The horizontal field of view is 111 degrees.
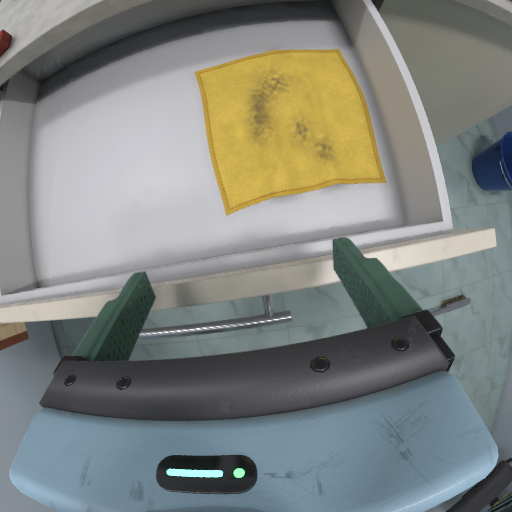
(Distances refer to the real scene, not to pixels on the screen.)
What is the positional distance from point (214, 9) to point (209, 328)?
43.8 centimetres

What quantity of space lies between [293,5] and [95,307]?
465mm

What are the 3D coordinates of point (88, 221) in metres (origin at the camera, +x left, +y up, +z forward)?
(0.216, 0.045, 0.292)

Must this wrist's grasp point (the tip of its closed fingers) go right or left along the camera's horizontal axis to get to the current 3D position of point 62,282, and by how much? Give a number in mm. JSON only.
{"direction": "left", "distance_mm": 259}

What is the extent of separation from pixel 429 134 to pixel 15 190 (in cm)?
52.4

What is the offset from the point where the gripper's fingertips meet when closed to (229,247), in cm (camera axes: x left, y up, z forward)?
(1.9, 1.8, 13.5)

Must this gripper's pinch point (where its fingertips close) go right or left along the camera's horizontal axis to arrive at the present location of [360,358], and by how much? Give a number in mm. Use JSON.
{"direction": "right", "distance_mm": 34}

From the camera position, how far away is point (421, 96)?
0.48 meters

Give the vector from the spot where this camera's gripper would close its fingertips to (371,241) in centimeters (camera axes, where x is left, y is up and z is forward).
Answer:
(-10.6, 2.0, 5.3)

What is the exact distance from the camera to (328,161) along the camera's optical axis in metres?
0.27

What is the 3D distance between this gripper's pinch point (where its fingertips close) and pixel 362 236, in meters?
0.11

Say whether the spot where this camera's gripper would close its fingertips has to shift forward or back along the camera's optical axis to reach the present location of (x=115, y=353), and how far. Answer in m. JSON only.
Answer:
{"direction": "back", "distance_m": 0.053}

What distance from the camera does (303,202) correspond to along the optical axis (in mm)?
281

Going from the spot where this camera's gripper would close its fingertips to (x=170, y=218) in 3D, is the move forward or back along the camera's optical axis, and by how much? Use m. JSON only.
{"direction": "forward", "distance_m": 0.135}

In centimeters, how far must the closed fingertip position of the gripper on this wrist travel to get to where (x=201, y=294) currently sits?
4.5

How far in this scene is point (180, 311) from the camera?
107.1 centimetres

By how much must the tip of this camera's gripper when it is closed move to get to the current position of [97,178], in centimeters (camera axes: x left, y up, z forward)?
(19.5, 10.9, 13.7)

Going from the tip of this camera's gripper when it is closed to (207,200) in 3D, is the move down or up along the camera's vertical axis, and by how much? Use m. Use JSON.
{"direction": "up", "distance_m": 0.070}

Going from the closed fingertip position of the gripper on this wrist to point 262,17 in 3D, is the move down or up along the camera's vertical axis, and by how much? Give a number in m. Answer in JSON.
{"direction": "up", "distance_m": 0.351}

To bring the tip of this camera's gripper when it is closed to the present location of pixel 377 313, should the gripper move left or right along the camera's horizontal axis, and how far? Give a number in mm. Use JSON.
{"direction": "right", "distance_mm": 56}
